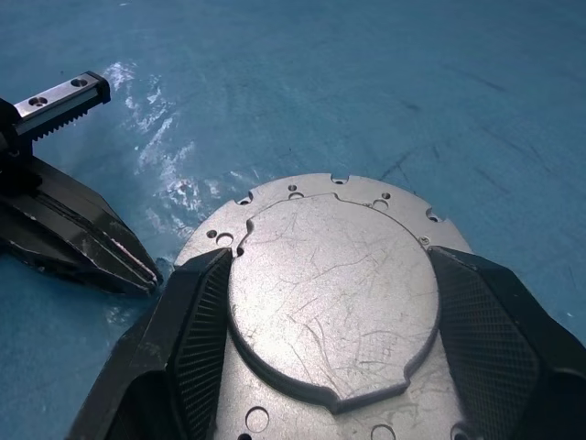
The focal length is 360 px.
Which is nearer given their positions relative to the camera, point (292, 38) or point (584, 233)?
point (584, 233)

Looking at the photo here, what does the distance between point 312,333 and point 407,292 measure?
2.8 centimetres

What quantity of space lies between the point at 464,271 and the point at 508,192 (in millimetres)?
117

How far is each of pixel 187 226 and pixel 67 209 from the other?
1.88 inches

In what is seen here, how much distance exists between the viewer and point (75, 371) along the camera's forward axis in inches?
4.85

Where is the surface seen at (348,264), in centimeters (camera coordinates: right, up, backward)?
(1.7, -1.2, -10.1)

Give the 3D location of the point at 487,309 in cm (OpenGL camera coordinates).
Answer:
(4.2, -1.8, -7.5)

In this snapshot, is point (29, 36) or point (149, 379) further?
point (29, 36)

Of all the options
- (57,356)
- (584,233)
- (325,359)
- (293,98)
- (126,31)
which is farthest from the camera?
(126,31)

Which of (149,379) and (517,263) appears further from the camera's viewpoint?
(517,263)

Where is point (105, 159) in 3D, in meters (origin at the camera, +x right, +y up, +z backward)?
(-0.095, 0.032, -0.189)

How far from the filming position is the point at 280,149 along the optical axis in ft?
0.64

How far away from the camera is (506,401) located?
68 millimetres

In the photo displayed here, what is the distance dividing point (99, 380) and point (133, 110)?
0.19 m

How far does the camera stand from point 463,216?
16.8cm

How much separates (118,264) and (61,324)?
1.41 inches

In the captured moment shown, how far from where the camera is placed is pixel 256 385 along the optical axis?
8.5cm

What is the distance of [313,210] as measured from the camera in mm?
114

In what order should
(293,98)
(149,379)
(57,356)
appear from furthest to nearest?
1. (293,98)
2. (57,356)
3. (149,379)

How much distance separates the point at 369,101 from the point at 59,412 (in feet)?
0.70

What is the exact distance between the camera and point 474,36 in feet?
0.92

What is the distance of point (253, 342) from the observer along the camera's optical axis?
0.09 m

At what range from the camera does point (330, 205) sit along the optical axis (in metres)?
0.12
